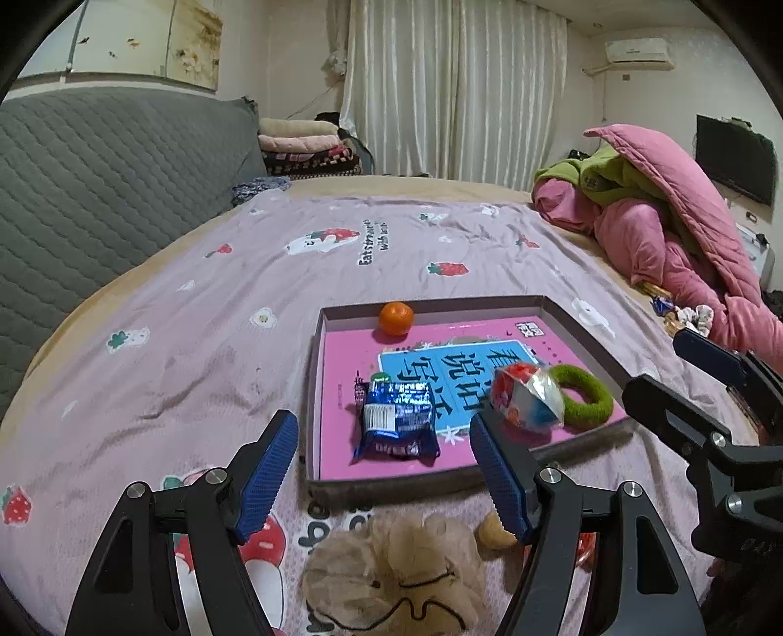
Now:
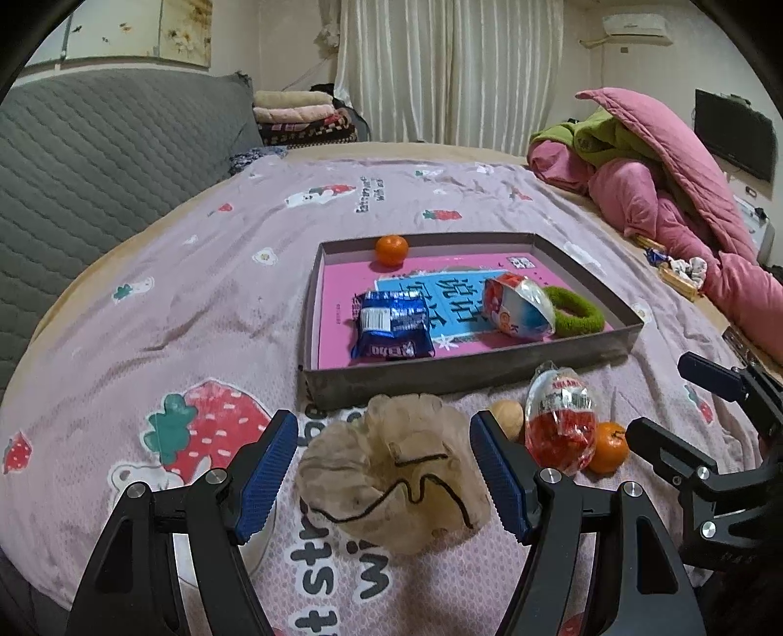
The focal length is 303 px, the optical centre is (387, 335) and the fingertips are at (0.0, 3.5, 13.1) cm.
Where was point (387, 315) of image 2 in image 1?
[392, 412]
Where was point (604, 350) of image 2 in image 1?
[610, 435]
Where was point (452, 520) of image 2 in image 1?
[451, 626]
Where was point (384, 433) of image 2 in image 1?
[389, 555]
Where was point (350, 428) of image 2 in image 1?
[354, 539]
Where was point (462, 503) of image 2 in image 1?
[460, 618]
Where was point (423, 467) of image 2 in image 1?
[426, 590]
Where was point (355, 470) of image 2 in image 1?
[360, 584]
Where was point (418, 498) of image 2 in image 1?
[420, 616]
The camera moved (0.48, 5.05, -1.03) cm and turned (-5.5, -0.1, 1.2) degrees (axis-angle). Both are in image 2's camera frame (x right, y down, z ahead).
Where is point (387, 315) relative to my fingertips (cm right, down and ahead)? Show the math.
Same point in image 1: (392, 412)
Lens distortion: small
Without the rotation = (392, 412) rotated by (5.5, 0.1, -1.2) degrees = (394, 382)
Parallax in y = 382 - 315 = 67 px
Pixels from centre = 382 - 335 = 47 px
Depth = (focal length · move down - pixels from centre · move ahead) / parallax = (303 · 5.05 - 47 · (-1.03)) / 67 = (1530.15 - (-48.41)) / 67 = 1578.56 / 67 = 23.6 cm
Right of the camera = (x - centre x) · depth / focal length = (387 - 387) · 23.6 / 303 = 0.0 cm
Down from the camera = (y - centre y) · depth / focal length = (315 - 335) · 23.6 / 303 = -1.6 cm
Offset = (right, down, depth) - fingertips = (0.0, -1.6, 23.6) - (0.0, 3.5, 13.1) = (0.0, -5.1, 10.5) cm
Between the fingers? no
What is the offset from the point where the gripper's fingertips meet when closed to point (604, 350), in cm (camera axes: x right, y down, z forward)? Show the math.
Same point in image 1: (610, 435)
Lens distortion: too large to triangulate
Depth by eye ≈ 21.6 cm
Right of the camera ≈ 19.1 cm
Down from the camera ≈ 1.3 cm
Offset = (right, down, depth) - fingertips = (19.1, 1.3, 21.6) - (0.0, 3.5, 13.1) = (19.1, -2.2, 8.5) cm
Between the fingers? no
